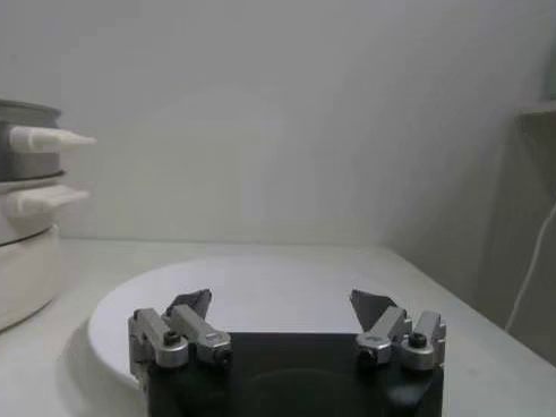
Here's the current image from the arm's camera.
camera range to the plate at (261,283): 19 inches
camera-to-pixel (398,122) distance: 28 inches
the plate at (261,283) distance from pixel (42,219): 10 inches
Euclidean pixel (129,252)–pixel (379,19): 23 inches
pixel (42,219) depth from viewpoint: 15 inches
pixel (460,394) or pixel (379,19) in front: pixel (460,394)
